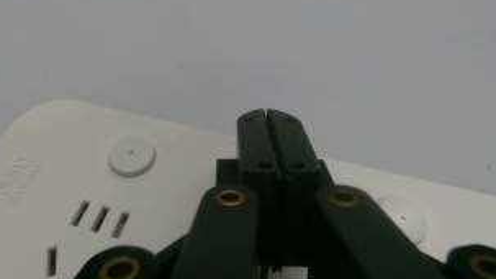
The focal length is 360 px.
To drag the round button seen at [131, 155] away from the power strip seen at [46, 202], should I pull it rightward in the picture?
Yes.

Knock the round button seen at [131, 155] into the power strip seen at [46, 202]: which way does the power strip seen at [46, 202] go on camera, right or left?
Left.

Plotting raw top-origin pixel (x, y) centers on a standard y-up chart, which point sits nearer the chart's top, the power strip seen at [46, 202] or the round button seen at [131, 155]?
The power strip.

